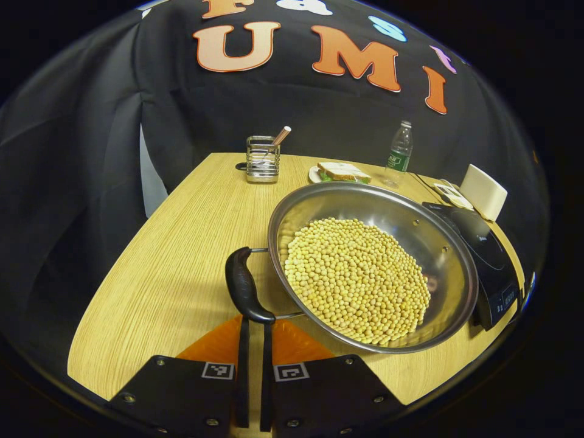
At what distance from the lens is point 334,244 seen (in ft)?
0.883

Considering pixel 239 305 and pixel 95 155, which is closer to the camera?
pixel 239 305

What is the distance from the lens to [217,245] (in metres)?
0.252

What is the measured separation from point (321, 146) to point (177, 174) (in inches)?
23.04

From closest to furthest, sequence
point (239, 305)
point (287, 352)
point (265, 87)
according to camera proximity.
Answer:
point (287, 352) < point (239, 305) < point (265, 87)

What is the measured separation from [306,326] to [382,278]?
122 mm

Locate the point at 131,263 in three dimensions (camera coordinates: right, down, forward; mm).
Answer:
(-215, 70, 191)

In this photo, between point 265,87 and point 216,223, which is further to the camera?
point 265,87

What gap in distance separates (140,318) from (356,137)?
2.711 feet

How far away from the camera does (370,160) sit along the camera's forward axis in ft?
2.407

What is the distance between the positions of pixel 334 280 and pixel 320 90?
0.670 metres

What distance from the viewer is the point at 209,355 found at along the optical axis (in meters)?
0.073

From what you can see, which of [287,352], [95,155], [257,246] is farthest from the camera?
[95,155]

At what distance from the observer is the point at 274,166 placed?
0.408 m

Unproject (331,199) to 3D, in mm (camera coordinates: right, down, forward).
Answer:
(63, -35, 305)

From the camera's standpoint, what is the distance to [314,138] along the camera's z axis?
0.666m

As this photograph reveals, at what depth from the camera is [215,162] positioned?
1.738 feet

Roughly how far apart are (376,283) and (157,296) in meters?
0.266

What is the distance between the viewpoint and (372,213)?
323 millimetres

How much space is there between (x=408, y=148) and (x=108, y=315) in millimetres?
704

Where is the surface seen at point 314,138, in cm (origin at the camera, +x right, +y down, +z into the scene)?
(9.7, -33.7, 66.6)

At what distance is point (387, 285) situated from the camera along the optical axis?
22.0 cm

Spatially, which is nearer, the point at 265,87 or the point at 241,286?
the point at 241,286
